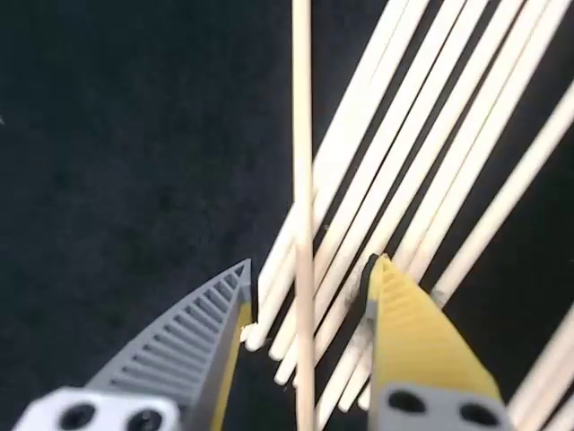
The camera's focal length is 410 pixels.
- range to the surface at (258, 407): 14.4 cm.
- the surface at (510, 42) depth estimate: 12.0 cm.
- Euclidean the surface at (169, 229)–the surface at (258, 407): 7.0 cm.
